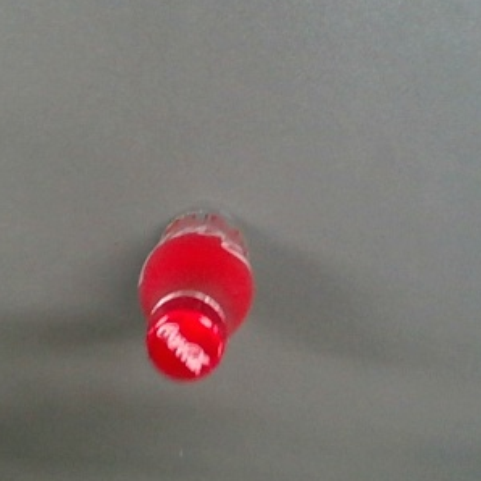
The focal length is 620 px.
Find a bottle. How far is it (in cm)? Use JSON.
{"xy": [196, 275], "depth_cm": 24.1}
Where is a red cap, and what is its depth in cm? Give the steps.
Pixel: (186, 339)
Opposite edges: (187, 297), (187, 380)
Size in pixels = 380 - 297 = 83 px
Actual size ~ 2.8 cm
Distance = focal length * actual size / size in pixels = 620 * 2.8 / 83 = 20.9 cm
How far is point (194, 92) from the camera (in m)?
0.366
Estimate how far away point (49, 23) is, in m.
0.362
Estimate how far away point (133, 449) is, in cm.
42.5
